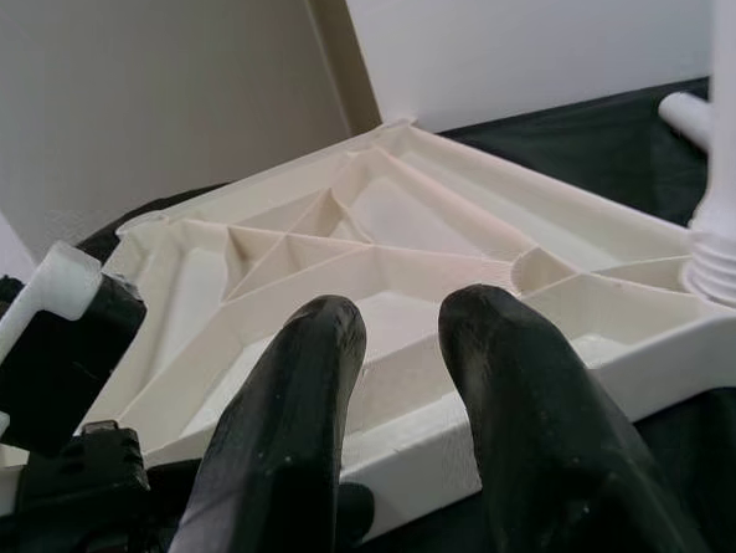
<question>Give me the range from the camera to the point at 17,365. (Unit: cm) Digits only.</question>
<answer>11.9</answer>
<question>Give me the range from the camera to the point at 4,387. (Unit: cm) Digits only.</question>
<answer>11.9</answer>
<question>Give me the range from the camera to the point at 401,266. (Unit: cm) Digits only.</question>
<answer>29.3</answer>
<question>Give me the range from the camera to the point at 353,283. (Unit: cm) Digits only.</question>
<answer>30.7</answer>
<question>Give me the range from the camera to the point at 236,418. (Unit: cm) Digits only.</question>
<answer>6.5</answer>
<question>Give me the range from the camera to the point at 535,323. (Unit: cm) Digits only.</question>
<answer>7.7</answer>
